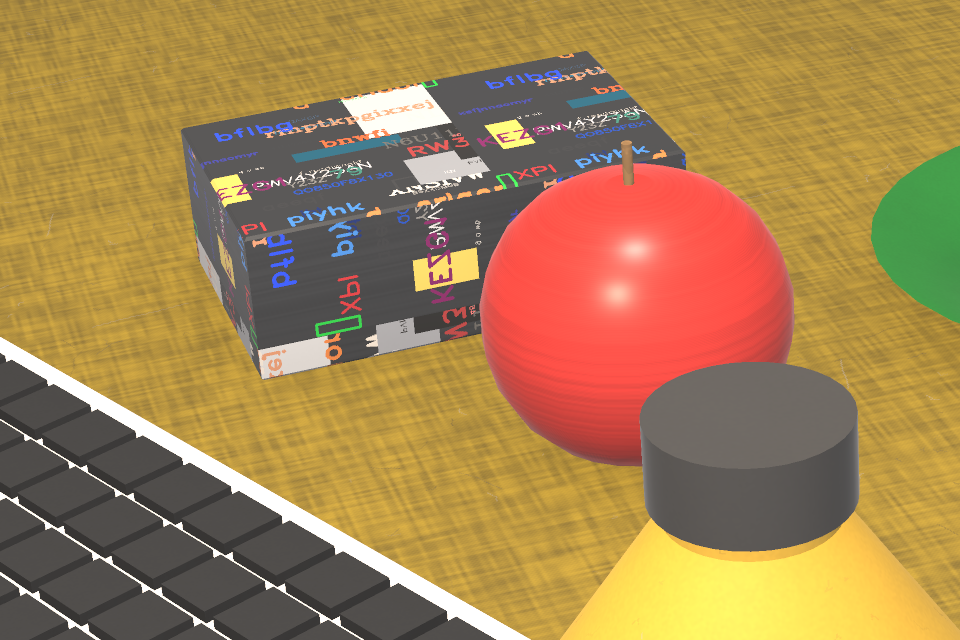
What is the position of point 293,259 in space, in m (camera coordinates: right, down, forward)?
(-0.047, -0.015, 0.729)

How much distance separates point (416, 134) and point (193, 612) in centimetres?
19.3

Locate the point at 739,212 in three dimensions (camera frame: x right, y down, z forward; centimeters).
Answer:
(5.9, -2.5, 66.9)

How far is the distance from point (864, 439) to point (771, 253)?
0.179 feet

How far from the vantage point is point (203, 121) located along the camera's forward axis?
89.4 cm

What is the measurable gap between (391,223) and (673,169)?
0.286 ft

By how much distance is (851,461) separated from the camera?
0.399m

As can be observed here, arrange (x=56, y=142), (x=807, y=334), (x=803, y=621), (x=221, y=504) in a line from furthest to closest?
(x=56, y=142), (x=807, y=334), (x=221, y=504), (x=803, y=621)

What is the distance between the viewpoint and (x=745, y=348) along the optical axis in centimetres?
65.7

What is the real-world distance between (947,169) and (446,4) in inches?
9.32

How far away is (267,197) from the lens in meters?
0.743

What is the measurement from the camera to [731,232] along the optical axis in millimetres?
661

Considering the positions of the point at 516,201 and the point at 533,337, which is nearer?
the point at 533,337

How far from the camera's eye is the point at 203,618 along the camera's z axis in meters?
0.617

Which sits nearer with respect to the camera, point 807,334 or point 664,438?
point 664,438

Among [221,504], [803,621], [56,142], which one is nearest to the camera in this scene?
[803,621]

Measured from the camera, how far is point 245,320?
2.450ft

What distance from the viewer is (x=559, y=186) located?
2.227ft

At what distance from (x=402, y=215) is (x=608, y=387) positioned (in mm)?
102

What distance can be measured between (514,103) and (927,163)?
0.367 ft

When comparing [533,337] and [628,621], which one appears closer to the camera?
[628,621]

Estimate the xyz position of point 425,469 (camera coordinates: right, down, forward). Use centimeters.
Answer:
(-1.3, 3.6, 69.5)

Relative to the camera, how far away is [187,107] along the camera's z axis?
2.967 feet
